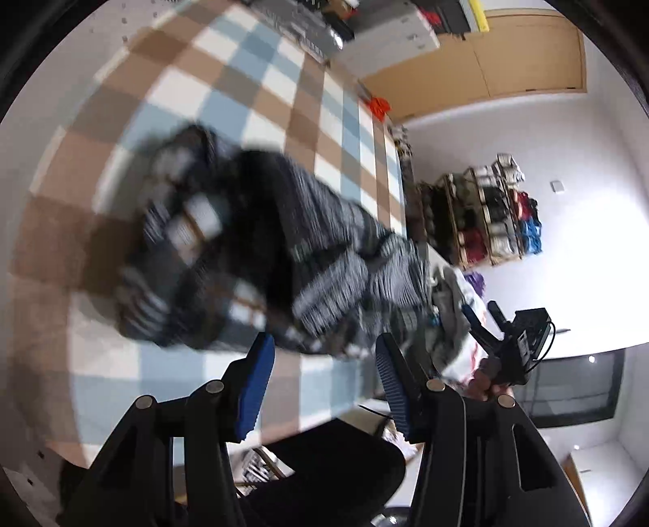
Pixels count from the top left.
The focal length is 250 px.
**Depth reading at pixel 494,113?
A: 0.78 m B: 1.44 m**
B

**Tell me how far into the scene pixel 527,187 sits, measured from the camera.
A: 0.81 m B: 1.25 m**
B

**how far apart pixel 494,113 and pixel 413,405
A: 2.52 m B: 5.51 m**
A

**If I'm looking through this camera, how far away is pixel 315,62?
A: 0.18 m B: 0.52 m C: 0.31 m**
C

**Say the depth of pixel 507,295.
A: 0.32 m B: 0.65 m C: 0.16 m D: 1.31 m**
D

**Let me check the distance from pixel 450,226 to pixel 527,187.
A: 0.74 m B: 0.42 m C: 2.25 m D: 1.29 m**
A

